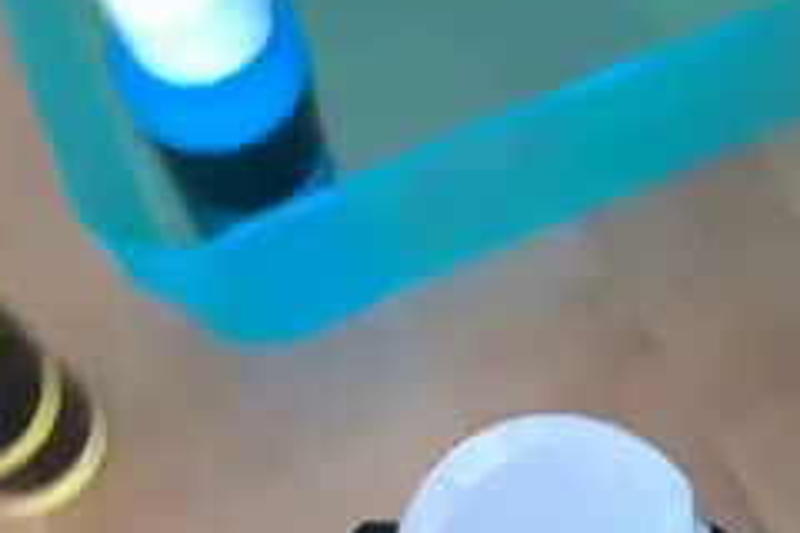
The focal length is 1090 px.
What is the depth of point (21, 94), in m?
0.28
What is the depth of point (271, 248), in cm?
19.7
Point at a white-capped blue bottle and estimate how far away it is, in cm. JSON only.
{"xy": [205, 44], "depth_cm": 17.2}
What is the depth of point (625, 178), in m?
0.25
